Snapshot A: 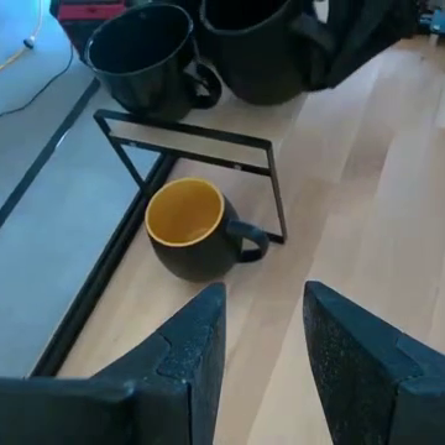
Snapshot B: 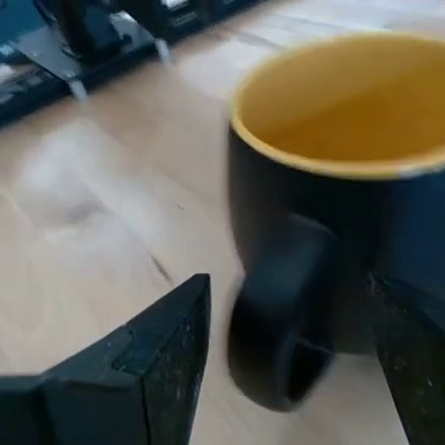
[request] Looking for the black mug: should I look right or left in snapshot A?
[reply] left
